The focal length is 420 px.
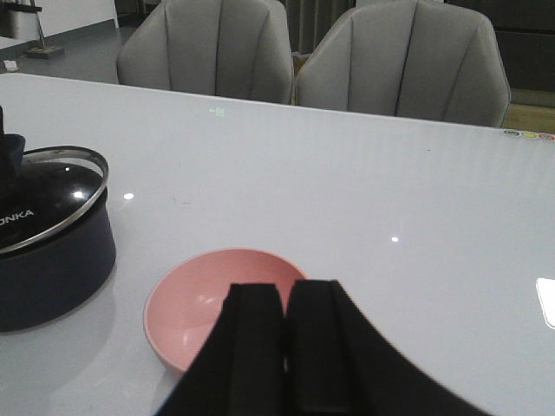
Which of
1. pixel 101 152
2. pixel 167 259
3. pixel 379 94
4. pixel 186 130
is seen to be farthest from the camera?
pixel 379 94

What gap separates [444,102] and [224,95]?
1.835 feet

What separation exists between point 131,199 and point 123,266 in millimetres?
134

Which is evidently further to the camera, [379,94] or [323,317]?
[379,94]

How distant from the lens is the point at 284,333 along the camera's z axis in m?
0.10

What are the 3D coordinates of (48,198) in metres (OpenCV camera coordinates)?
(-0.204, -0.001, 0.376)

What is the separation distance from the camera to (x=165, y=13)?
3.612 ft

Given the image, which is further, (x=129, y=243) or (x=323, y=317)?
(x=129, y=243)

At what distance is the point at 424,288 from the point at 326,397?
38.1 cm

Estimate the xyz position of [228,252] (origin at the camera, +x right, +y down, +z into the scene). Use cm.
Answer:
(-4.8, 4.9, 39.0)

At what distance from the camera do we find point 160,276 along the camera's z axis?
17.44 inches

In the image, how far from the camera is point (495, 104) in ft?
2.84

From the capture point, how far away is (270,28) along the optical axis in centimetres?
103.5

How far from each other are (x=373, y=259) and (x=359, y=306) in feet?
0.25

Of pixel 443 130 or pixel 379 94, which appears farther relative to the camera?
pixel 379 94

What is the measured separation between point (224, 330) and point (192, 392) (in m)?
0.02

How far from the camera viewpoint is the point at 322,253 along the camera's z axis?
18.62 inches

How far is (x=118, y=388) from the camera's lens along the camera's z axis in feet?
1.10

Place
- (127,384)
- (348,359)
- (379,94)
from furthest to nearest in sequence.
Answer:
1. (379,94)
2. (127,384)
3. (348,359)

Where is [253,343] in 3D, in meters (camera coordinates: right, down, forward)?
(-0.006, 0.030, 0.087)

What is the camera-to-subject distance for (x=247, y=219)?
52.7 centimetres

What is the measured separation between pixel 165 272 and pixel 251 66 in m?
0.76

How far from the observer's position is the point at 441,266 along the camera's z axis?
456 mm
